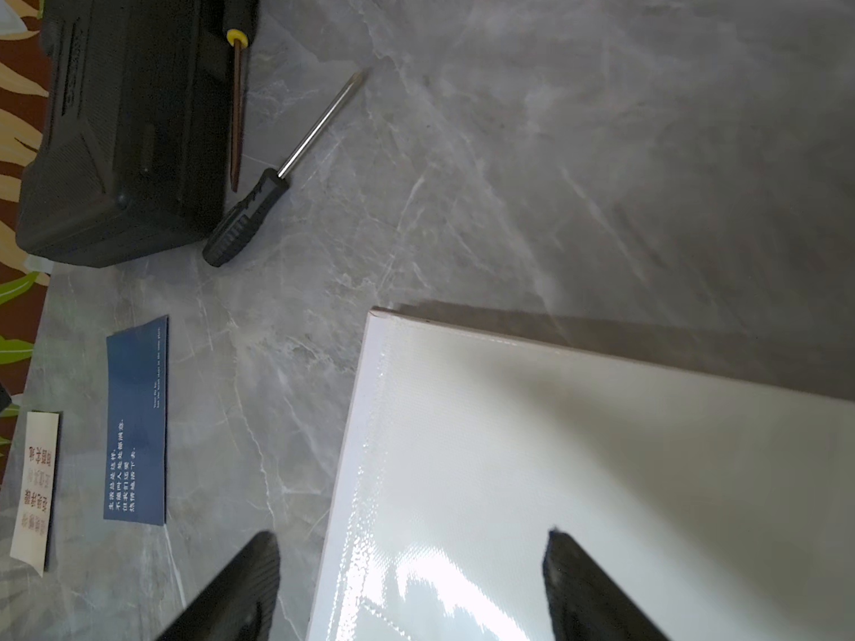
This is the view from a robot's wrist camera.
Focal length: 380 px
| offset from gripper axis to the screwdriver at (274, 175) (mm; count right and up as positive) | (-83, 67) |
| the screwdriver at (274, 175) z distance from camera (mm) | 227 |
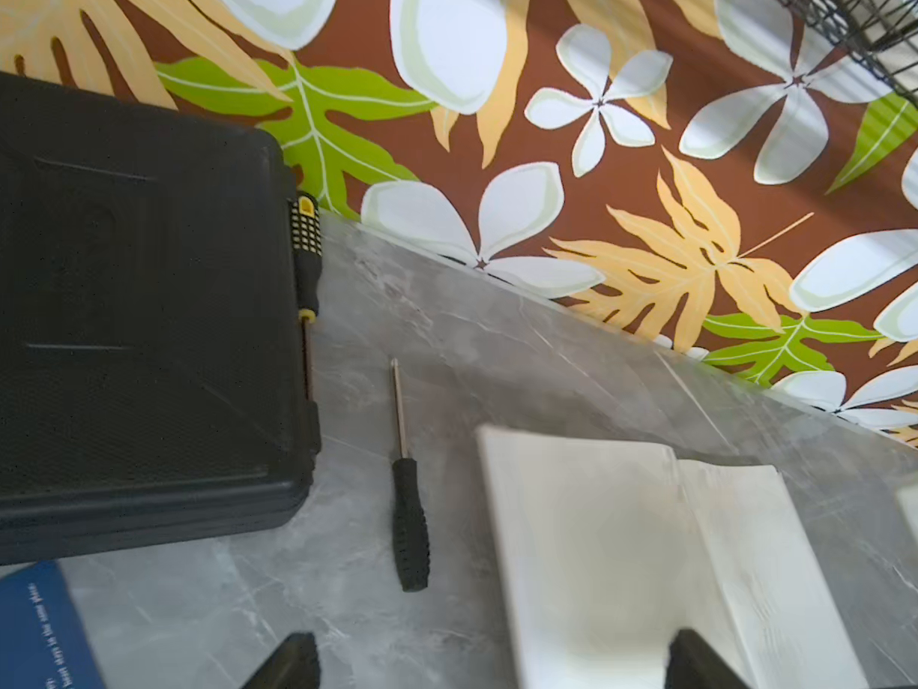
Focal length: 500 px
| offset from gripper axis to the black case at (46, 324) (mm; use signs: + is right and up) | (-190, 10) |
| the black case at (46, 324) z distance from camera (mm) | 215 |
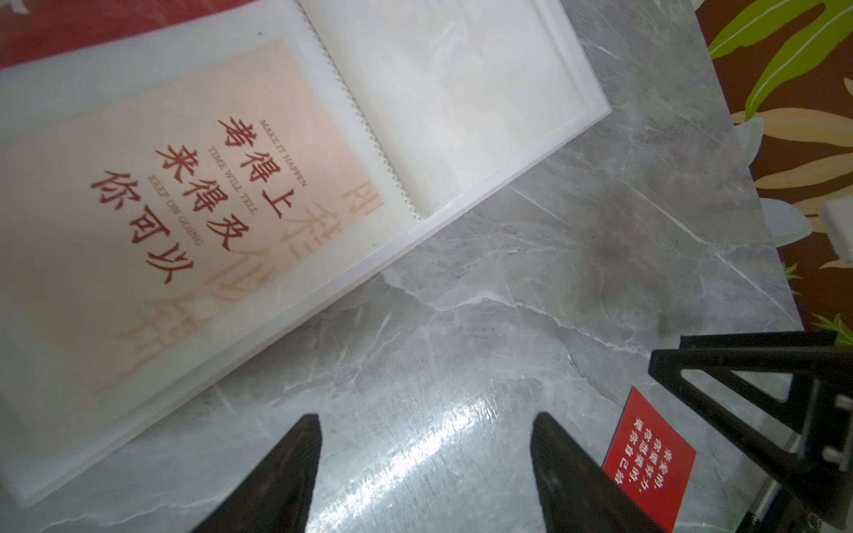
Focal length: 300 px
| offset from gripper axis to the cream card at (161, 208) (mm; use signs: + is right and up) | (-116, 49) |
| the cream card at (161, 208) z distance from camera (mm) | 131 |
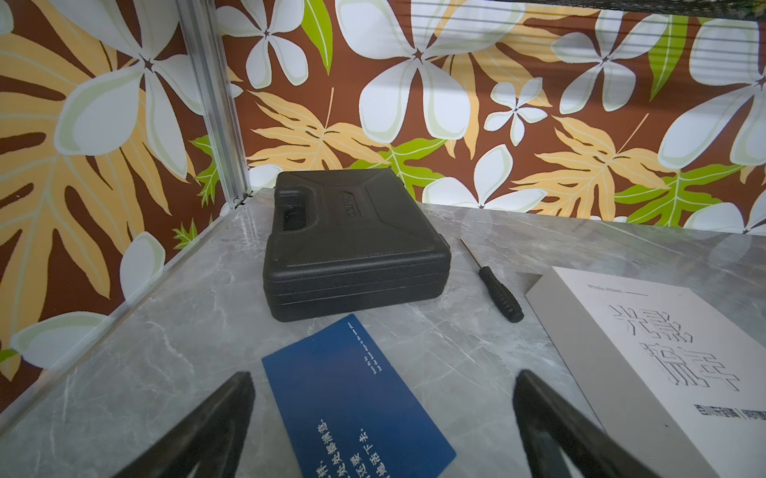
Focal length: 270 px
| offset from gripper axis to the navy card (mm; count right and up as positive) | (-23, -118) |
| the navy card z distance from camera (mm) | 216 |
